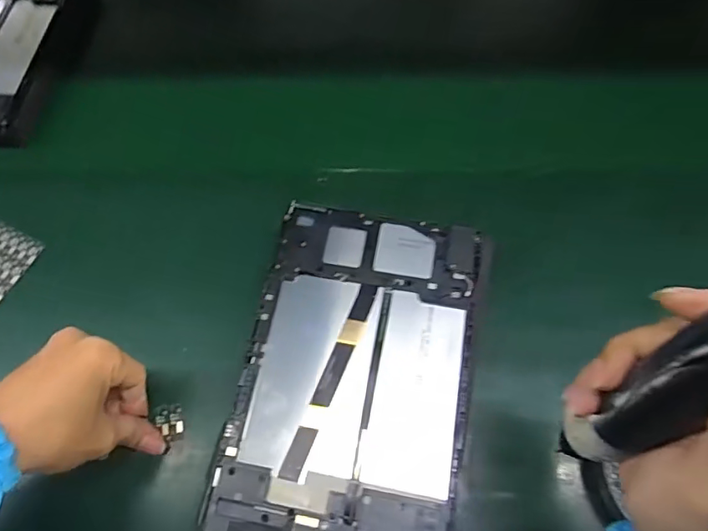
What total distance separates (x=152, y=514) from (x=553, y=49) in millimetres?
776

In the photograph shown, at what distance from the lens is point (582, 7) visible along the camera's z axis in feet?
2.484

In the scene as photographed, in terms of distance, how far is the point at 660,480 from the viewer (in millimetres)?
209

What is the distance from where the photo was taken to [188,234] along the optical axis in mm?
499

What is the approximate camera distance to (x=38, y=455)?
270mm

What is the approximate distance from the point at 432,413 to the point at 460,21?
680 mm

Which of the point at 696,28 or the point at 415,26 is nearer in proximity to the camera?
the point at 696,28

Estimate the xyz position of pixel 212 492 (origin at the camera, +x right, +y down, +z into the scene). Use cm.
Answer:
(-8.8, 14.2, 31.6)

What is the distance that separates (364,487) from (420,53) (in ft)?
2.378

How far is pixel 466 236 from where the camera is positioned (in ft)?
1.307

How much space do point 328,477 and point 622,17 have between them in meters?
0.709

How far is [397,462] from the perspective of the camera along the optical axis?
13.12 inches

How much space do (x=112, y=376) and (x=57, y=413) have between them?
36 mm

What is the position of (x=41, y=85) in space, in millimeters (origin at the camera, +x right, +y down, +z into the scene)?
(-299, -171, 502)

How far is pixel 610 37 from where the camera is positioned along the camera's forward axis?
0.742m

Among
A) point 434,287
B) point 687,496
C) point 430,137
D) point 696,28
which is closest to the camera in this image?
point 687,496

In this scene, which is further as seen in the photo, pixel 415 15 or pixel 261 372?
pixel 415 15

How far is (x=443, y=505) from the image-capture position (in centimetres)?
31.7

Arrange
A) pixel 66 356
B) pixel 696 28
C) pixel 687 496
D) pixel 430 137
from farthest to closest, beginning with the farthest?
pixel 696 28, pixel 430 137, pixel 66 356, pixel 687 496

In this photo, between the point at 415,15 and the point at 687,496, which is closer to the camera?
the point at 687,496

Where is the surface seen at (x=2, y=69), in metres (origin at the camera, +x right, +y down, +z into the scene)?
(-0.335, -0.186, 0.499)

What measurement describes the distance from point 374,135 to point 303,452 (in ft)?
1.002

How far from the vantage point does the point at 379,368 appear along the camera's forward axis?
0.356m
